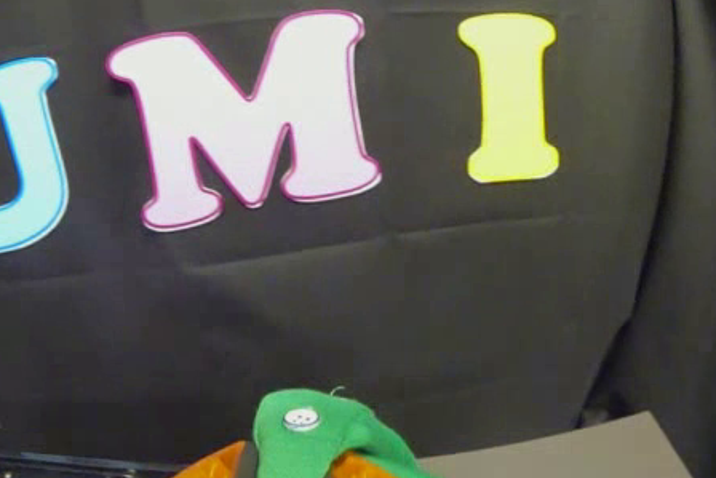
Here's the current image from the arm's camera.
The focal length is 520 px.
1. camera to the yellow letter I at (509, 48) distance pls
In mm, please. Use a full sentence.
From the look of it, the yellow letter I at (509, 48) is 692 mm from the camera.
